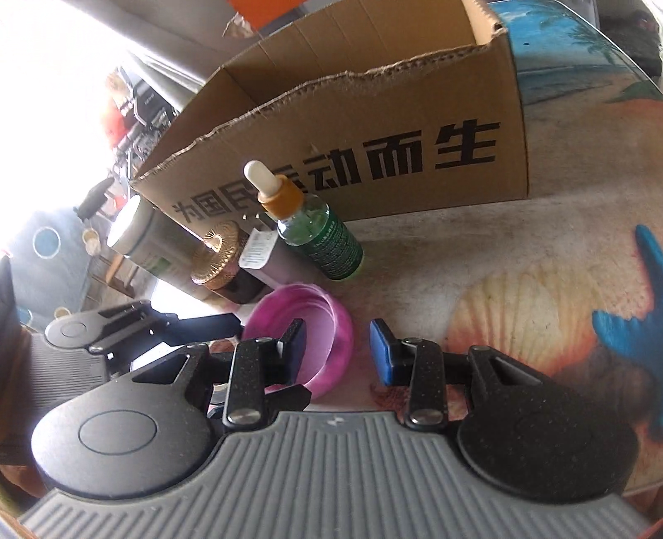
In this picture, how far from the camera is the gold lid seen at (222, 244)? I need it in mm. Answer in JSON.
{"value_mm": 231}
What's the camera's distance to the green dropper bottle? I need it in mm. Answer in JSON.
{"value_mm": 173}
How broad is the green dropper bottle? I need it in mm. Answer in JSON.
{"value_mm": 32}
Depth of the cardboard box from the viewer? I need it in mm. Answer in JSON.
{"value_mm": 134}
